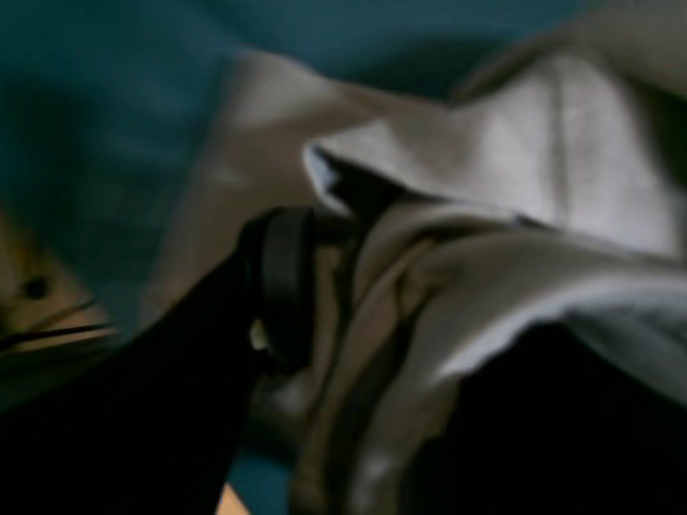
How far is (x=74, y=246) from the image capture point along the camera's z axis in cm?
21.9

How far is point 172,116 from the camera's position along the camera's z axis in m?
0.198

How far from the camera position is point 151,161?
203 mm

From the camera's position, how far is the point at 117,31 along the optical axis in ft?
0.679

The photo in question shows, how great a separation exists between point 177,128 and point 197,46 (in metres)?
0.040

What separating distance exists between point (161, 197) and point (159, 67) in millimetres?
65

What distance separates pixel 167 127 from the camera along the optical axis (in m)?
0.199

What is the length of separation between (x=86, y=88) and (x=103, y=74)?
13 millimetres

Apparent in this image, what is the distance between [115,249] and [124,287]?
0.021 meters

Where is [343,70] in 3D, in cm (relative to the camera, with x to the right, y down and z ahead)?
(0.0, -8.0, 16.8)

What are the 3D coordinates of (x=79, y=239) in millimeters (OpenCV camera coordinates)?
(-143, -10, 218)

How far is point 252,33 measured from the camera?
0.183m

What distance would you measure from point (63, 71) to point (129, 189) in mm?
79

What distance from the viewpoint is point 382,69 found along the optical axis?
0.545 ft

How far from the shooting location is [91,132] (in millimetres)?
213

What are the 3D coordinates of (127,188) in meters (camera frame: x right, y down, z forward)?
(-0.112, -0.036, 0.208)

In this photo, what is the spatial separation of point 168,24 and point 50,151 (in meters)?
0.097

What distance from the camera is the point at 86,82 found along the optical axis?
21.3 centimetres
